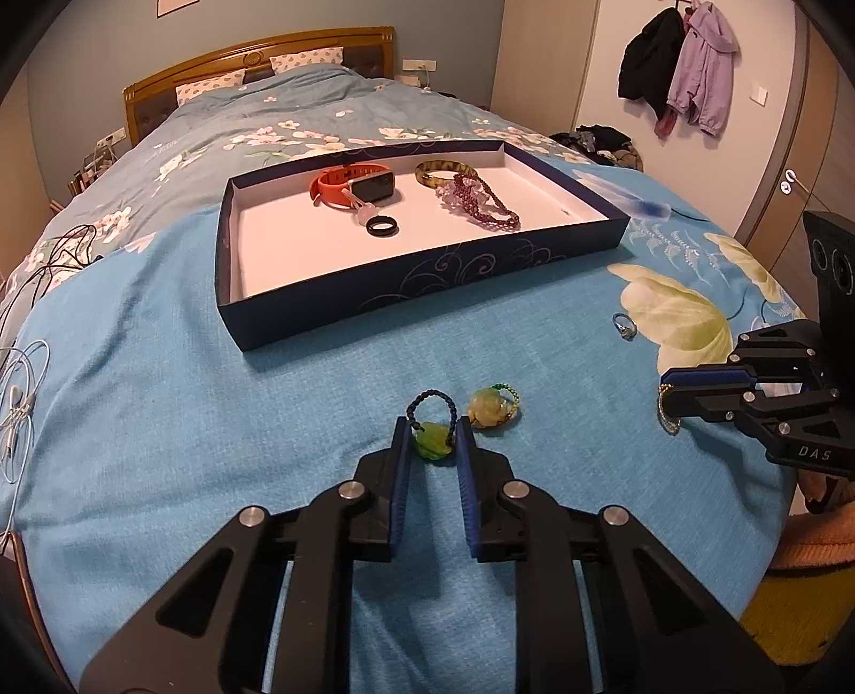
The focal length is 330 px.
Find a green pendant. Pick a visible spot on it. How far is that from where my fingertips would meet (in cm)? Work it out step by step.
Where the fingertips would meet: at (430, 430), depth ≈ 13.1 cm
Green pendant: at (432, 442), depth ≈ 12.2 cm
Forward = object depth − fingertip depth = 12.2 − 13.1 = -0.9 cm
Right of the fingertips ≈ 0.1 cm
Down from the fingertips ≈ 0.3 cm
Straight-line distance = √(forward² + right² + down²) = √((-0.9)² + 0.1² + 0.3²) = 1.0 cm
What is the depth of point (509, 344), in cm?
16.6
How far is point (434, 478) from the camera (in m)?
0.12
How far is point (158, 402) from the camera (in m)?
0.12
